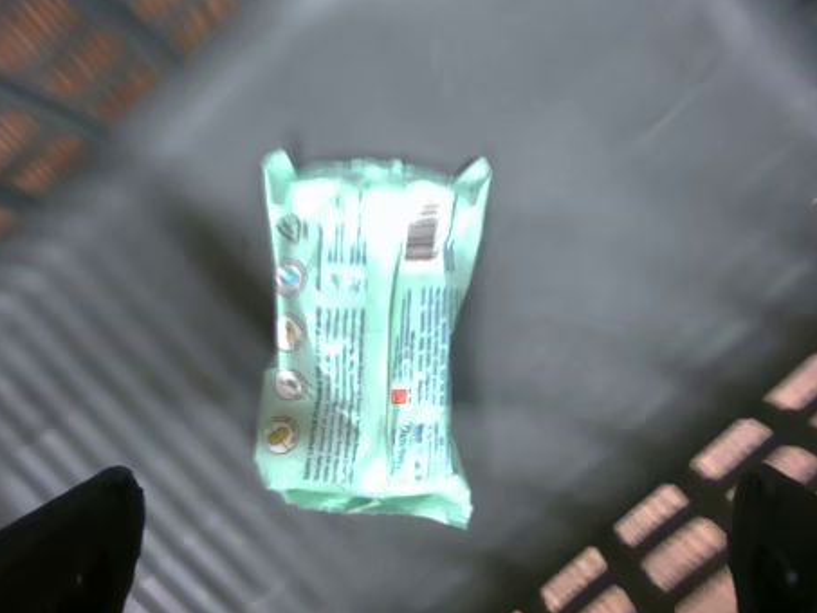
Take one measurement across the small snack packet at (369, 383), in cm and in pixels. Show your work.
Physical size ≈ 12.8 cm
Edge pixels: (365, 512), (378, 161)
Size in the image = √((378 − 365)² + (512 − 161)²) = 351 px
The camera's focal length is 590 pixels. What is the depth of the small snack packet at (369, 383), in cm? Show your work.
Distance from the camera = focal length × physical size ÷ size in the image = 590 × 12.8 ÷ 351 = 21.5 cm
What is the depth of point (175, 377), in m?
0.231
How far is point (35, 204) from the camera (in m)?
0.209
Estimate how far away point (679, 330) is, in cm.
22.7
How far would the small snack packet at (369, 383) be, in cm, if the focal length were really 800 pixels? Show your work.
Distance from the camera = focal length × physical size ÷ size in the image = 800 × 12.8 ÷ 351 = 29.2 cm
